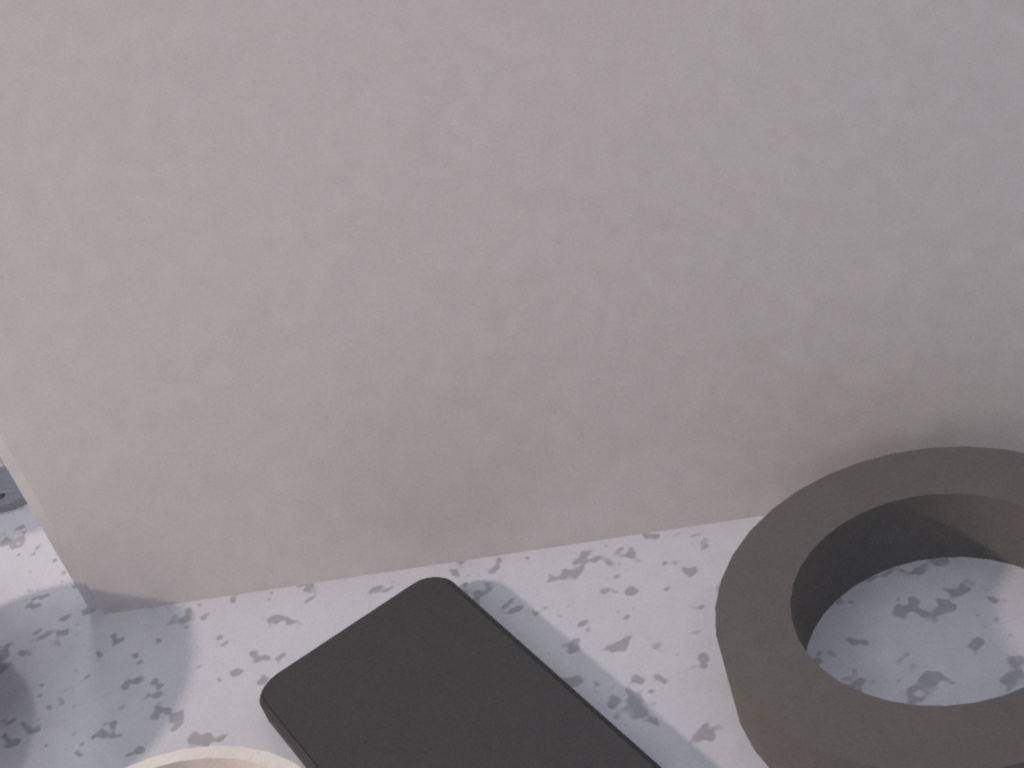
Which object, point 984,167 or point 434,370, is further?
point 434,370

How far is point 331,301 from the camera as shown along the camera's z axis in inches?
17.20

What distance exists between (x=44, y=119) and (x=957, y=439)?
271 millimetres

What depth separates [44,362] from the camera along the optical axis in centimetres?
45.8

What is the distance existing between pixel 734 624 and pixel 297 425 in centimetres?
14.6

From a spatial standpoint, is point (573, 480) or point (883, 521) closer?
point (883, 521)

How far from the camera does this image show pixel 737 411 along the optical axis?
0.45 meters

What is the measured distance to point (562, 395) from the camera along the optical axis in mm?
450

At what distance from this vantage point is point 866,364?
0.43 m

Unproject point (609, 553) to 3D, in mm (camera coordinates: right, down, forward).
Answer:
(30, 52, 476)

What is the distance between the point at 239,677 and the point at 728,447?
166 mm

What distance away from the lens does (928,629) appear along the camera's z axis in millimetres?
417

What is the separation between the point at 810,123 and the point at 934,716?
0.15 metres

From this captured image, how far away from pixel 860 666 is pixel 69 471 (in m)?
0.25

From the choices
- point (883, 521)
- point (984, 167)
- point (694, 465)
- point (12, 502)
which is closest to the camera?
point (984, 167)

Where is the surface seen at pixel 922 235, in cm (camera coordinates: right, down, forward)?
(10.9, -4.0, 41.0)

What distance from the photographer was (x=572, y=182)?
40.8 cm

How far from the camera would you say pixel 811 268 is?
418mm

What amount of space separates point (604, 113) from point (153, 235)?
13.1cm

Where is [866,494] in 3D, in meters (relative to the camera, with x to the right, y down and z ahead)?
(0.099, 0.031, 0.431)

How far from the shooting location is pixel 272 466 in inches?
18.70

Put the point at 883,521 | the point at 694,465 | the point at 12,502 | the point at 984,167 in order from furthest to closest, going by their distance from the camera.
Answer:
1. the point at 12,502
2. the point at 694,465
3. the point at 883,521
4. the point at 984,167
